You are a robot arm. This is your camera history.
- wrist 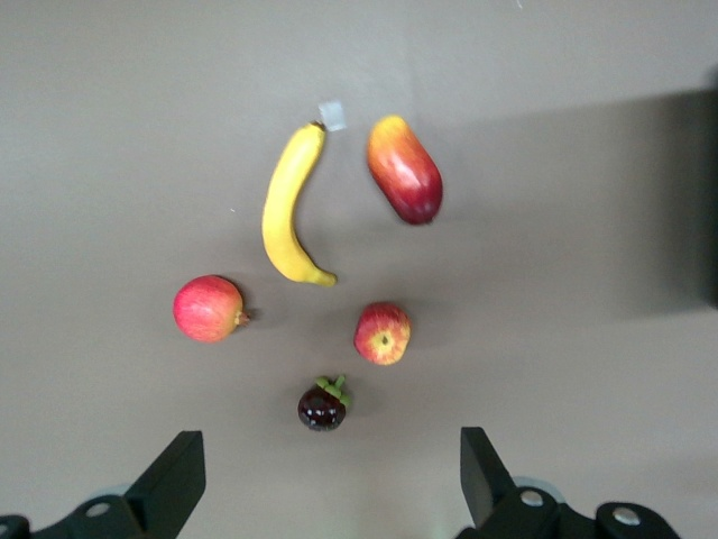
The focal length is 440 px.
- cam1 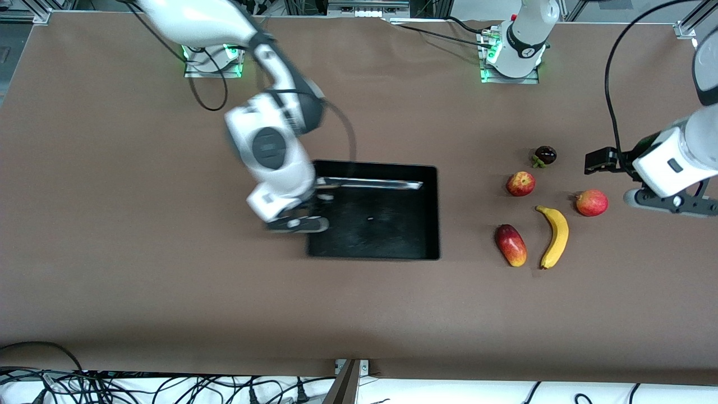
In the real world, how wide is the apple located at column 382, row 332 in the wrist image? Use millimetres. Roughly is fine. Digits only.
62
